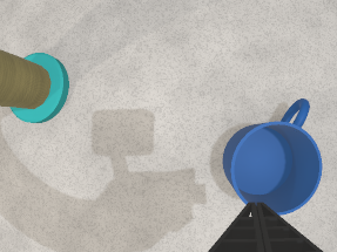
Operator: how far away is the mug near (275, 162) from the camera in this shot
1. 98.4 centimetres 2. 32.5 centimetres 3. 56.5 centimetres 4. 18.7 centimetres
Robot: 2. 32.5 centimetres
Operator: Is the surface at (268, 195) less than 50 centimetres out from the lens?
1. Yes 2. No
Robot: 1. Yes
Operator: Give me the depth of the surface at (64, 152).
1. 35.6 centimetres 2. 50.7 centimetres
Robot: 1. 35.6 centimetres
